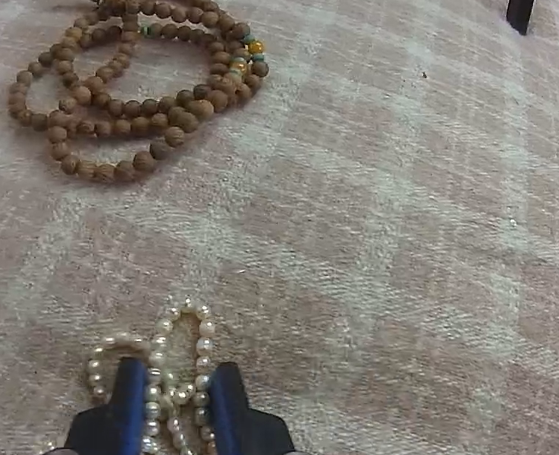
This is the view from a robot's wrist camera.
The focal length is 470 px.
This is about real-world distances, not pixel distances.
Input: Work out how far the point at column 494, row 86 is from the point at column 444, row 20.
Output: The estimated distance from the point at column 444, row 20 to the point at column 494, row 86 is 1.8 inches.
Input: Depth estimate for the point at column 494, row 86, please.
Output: Along the camera's viewing axis, the point at column 494, row 86 is 7.5 inches out.
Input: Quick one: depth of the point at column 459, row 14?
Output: From where the picture was taken, the point at column 459, row 14 is about 8.6 inches away.
